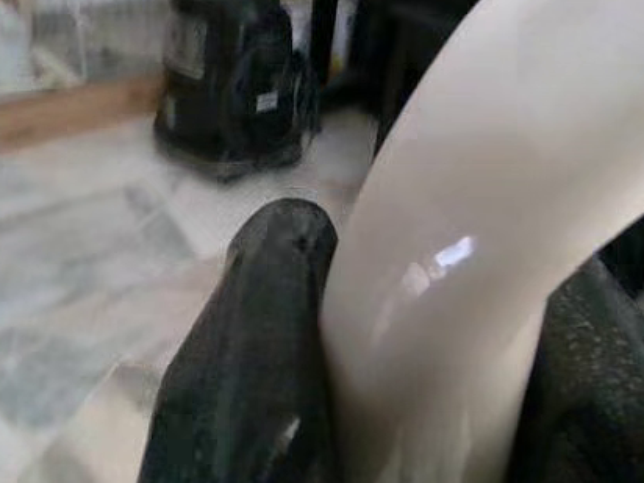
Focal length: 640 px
farther object (pixel 128,383 | pixel 182,228): Pixel 182,228
measured depth of pixel 91,424: 35.0 inches
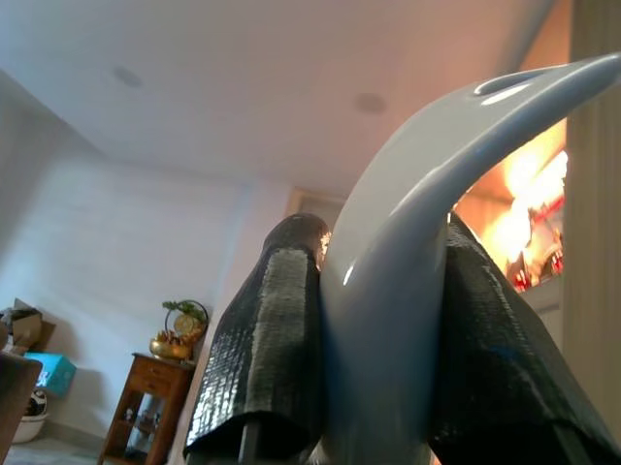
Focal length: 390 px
measured depth of pixel 378,420: 2.4 inches
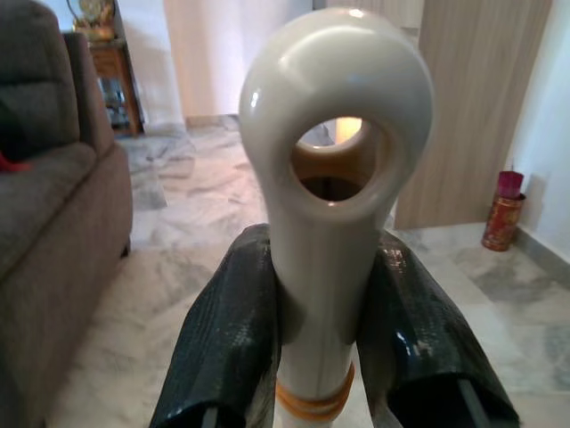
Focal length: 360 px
measured depth of pixel 355,335: 3.5 inches
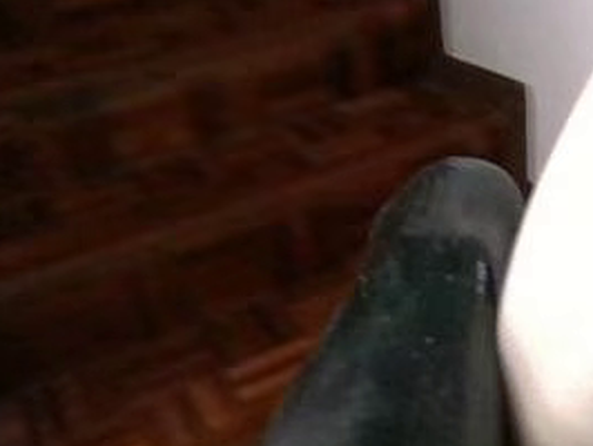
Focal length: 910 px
measured depth of pixel 529,284: 2.4 inches
